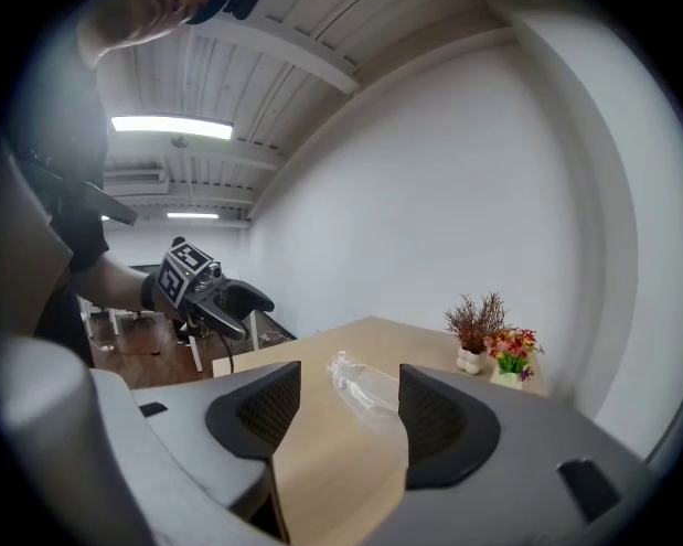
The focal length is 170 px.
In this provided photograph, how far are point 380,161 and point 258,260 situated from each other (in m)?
3.13

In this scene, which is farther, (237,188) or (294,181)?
(237,188)

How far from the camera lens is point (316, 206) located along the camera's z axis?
1703mm

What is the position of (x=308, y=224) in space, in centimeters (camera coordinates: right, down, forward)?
(-37.6, -55.0, 183.0)

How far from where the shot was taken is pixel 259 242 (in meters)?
3.26

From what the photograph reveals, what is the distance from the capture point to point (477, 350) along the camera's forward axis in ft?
1.40

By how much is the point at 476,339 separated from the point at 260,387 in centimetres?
60.4

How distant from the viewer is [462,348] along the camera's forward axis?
47.1 cm

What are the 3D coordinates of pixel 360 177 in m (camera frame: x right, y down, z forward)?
(0.147, -0.778, 1.235)

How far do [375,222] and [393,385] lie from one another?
1.02 metres

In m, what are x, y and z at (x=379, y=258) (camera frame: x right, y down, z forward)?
(0.264, -0.102, 1.151)

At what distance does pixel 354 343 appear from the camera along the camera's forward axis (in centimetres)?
74.9

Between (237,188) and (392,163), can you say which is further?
(237,188)

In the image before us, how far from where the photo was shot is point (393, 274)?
1.07 m

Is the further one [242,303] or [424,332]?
[424,332]

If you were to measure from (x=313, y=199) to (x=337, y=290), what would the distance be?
1034mm

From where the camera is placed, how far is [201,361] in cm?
158.4

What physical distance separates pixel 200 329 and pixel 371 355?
59.6cm

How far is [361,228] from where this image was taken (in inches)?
49.59

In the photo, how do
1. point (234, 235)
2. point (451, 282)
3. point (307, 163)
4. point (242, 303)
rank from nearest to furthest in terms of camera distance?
1. point (242, 303)
2. point (451, 282)
3. point (307, 163)
4. point (234, 235)

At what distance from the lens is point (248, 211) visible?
3915 millimetres

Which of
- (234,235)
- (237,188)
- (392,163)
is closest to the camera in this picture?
(392,163)

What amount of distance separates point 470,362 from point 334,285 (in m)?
1.22
